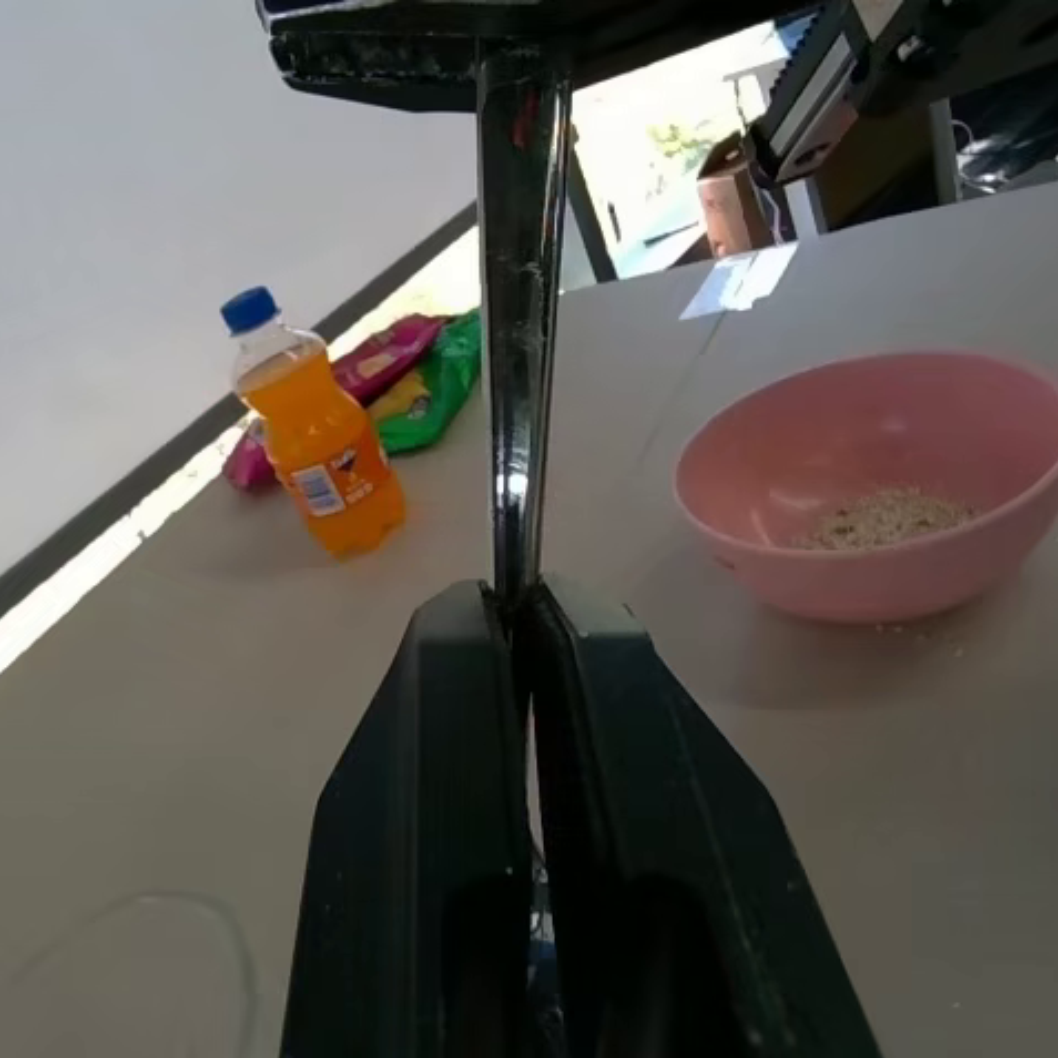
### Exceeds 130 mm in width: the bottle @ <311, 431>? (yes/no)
no

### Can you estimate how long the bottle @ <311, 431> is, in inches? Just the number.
6

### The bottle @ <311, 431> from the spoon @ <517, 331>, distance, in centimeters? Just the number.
41

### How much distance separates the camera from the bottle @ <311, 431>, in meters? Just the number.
0.49

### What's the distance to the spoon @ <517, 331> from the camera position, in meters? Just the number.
0.09

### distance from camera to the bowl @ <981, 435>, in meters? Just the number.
0.32

